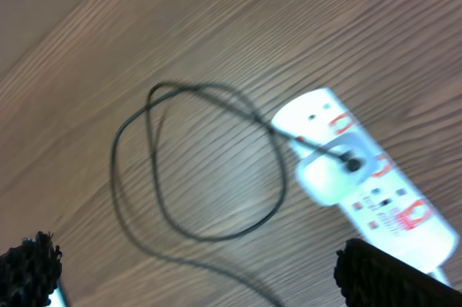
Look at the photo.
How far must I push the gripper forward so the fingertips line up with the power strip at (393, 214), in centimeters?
15.0cm.

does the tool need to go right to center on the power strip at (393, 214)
Yes.

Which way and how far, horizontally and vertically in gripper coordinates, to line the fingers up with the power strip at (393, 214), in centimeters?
17.9cm right, then 10.1cm down.

